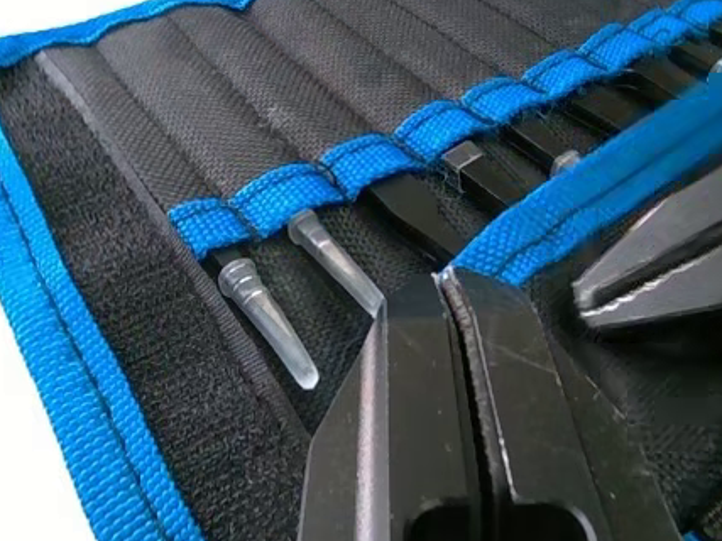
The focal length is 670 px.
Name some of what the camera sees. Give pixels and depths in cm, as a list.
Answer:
- tweezers [494, 174]: 12.6 cm

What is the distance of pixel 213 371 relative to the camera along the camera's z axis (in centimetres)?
10.1

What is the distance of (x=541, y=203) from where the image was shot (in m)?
0.121

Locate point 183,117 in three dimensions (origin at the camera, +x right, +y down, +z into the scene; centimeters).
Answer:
(-3.8, -3.2, 14.0)

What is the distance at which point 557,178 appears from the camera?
0.407 ft

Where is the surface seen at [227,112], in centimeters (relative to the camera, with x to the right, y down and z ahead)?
(-2.9, -3.4, 14.1)

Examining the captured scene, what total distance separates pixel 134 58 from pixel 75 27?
1.8cm

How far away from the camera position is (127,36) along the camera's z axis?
15.7 cm

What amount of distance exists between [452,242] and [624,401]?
3.9 cm

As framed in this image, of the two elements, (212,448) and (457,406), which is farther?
(212,448)

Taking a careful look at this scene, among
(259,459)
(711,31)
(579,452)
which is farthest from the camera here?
(711,31)

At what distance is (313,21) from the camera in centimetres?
16.5

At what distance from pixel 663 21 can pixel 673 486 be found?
0.123 metres

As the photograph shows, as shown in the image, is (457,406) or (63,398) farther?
(63,398)

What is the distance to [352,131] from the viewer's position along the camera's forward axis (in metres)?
0.136

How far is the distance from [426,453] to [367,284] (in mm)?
54

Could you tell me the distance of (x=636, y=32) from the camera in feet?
0.525

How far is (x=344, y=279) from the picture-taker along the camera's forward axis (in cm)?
11.3
